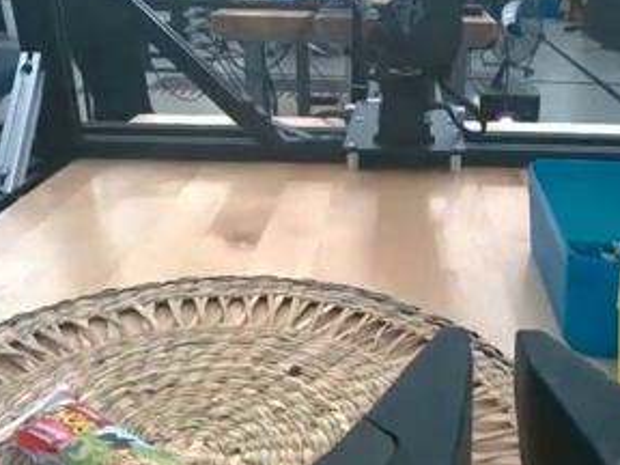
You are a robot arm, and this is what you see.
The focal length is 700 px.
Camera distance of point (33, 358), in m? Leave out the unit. 0.427
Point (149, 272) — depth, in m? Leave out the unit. 0.535
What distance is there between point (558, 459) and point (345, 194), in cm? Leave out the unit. 59.3
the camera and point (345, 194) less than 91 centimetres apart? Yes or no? Yes
